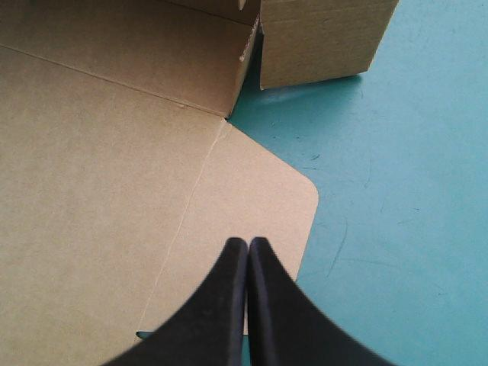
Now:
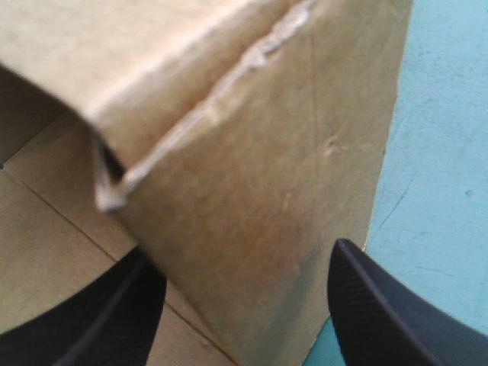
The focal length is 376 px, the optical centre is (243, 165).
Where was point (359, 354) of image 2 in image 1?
on the gripper
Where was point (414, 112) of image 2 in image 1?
out of view
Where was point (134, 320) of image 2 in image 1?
on the gripper
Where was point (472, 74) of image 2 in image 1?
out of view
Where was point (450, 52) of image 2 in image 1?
out of view
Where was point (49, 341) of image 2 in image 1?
on the gripper
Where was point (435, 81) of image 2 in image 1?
out of view
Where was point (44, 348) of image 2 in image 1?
on the gripper
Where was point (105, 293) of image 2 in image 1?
on the gripper
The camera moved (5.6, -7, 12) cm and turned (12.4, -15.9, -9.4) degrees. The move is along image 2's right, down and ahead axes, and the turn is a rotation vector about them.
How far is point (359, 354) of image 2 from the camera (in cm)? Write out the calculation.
In image 1: it moves with the camera, so can't triangulate
Depth ~ 9.5 cm
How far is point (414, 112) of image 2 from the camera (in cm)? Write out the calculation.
In image 1: out of view, so can't triangulate
Depth ~ 26.8 cm
